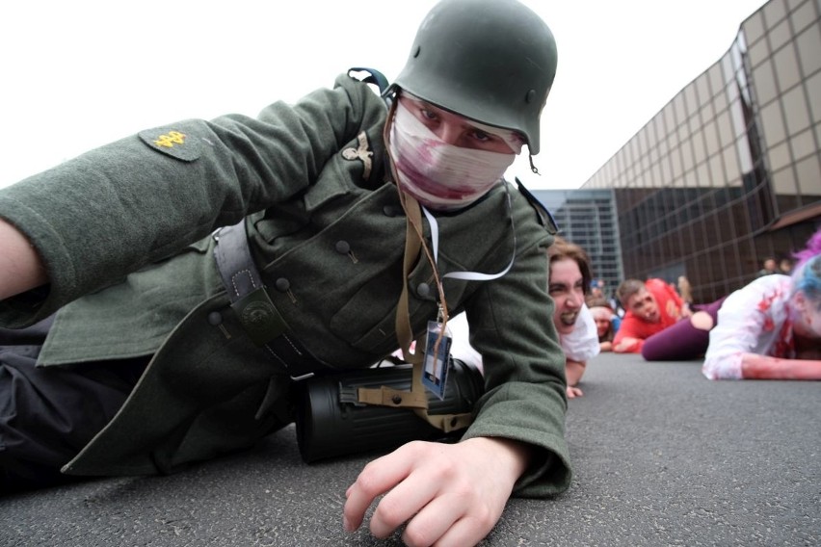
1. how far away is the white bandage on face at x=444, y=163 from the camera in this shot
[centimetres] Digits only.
83.6
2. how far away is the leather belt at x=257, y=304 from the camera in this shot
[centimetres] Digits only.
86.3
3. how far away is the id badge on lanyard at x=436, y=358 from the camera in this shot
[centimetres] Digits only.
88.7
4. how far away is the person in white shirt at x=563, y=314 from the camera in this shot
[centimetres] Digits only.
181.3
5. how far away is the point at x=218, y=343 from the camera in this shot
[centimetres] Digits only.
88.1
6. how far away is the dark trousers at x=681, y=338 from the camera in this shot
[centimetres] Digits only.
279.1
